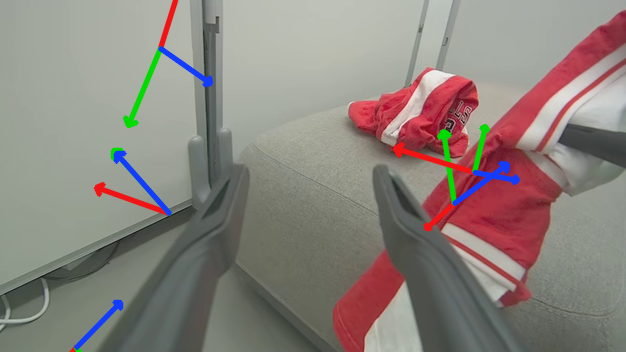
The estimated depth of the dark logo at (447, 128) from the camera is 46.6 centimetres.
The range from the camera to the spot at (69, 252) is 63.4 centimetres.
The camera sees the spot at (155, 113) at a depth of 65.5 centimetres.
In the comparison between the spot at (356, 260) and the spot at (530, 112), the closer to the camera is the spot at (530, 112).
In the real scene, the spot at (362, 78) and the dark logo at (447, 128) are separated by 78.2 centimetres, point to point.
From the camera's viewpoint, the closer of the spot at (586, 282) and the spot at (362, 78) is the spot at (586, 282).
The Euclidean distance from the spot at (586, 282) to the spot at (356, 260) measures 23.2 centimetres.
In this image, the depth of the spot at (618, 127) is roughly 18.7 centimetres.
